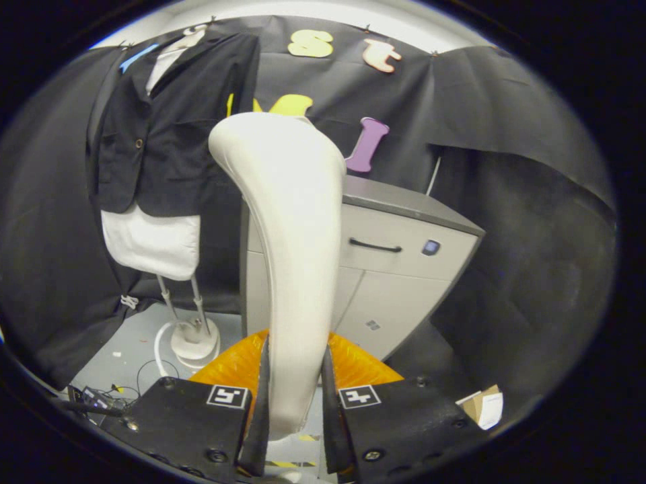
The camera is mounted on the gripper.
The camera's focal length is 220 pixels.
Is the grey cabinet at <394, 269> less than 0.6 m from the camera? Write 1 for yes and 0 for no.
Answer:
1
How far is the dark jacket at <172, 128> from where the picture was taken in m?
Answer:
0.310 m.
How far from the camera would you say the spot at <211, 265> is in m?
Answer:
0.854 m.
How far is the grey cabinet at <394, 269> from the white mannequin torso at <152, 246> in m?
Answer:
0.558 m.
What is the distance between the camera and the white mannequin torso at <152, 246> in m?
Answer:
0.390 m.
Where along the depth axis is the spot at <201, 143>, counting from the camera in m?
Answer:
0.348 m.
